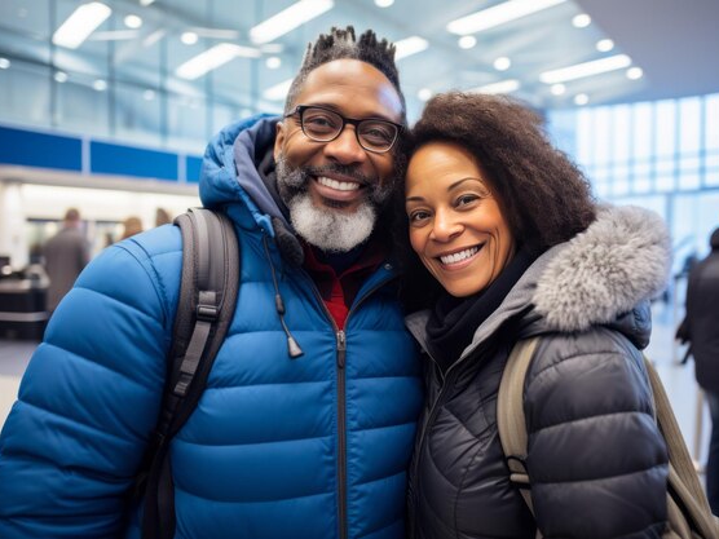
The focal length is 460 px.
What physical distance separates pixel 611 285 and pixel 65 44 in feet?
41.2

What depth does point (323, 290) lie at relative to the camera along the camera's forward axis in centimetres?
142

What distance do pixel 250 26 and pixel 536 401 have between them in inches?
501

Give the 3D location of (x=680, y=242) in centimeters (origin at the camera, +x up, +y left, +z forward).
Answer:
(69, -820, 1144)

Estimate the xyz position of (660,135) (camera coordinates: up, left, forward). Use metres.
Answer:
(5.32, -11.88, 17.74)

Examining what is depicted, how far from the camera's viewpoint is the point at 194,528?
3.85ft

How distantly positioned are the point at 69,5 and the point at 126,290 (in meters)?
12.0

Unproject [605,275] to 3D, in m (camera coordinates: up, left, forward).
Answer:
(-0.02, -0.58, 1.06)

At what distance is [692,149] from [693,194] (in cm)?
353

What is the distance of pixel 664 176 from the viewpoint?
58.9ft

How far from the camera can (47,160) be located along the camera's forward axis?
931 cm

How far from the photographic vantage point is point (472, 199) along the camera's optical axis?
133 centimetres

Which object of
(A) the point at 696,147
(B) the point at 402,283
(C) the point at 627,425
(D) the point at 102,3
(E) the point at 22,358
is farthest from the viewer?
(A) the point at 696,147

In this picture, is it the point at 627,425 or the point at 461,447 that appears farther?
the point at 461,447

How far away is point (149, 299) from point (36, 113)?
433 inches

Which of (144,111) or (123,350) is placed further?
(144,111)

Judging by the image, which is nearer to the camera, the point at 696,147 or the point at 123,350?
the point at 123,350

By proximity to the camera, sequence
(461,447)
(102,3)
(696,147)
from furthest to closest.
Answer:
(696,147)
(102,3)
(461,447)

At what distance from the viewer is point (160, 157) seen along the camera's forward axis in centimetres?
1088

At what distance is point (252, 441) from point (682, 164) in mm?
21008

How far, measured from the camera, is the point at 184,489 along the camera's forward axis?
1198 millimetres

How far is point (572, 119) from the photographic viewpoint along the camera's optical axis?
18001 mm

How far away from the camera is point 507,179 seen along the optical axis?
4.27ft
